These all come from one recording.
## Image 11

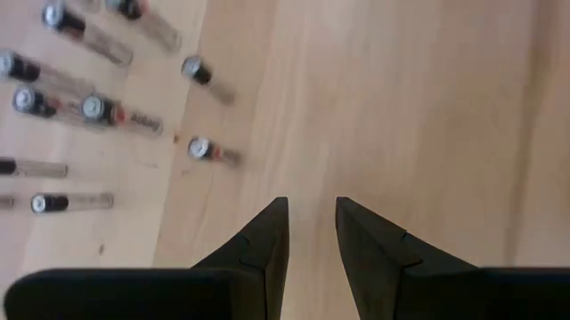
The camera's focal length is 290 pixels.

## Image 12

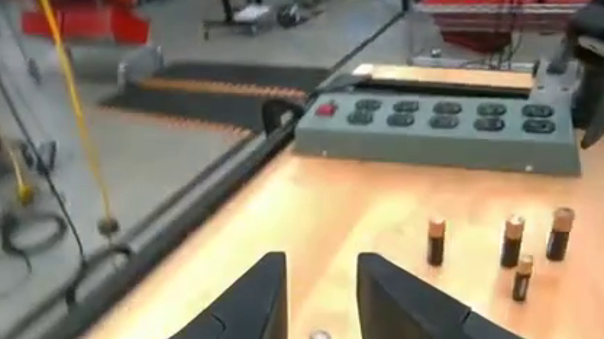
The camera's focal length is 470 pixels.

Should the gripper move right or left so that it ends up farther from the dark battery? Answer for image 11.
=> Right.
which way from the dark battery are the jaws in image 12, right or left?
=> Left.
